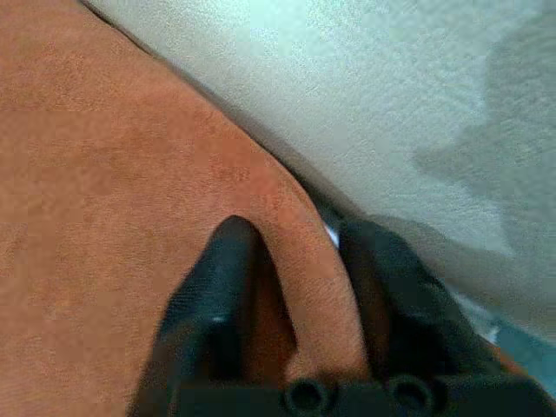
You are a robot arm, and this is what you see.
If I'm looking through this camera, how far away is the surface at (348,301) in m? about 0.080 m
If I'm looking through this camera, how far away is the surface at (256,66) in m? about 0.109 m
If I'm looking through this camera, how far away is the surface at (138,208) in m? about 0.112 m
If I'm looking through this camera, how far away is the surface at (25,81) in m? about 0.134 m
If I'm looking through this camera, how far away is the surface at (406,16) in m? about 0.065 m
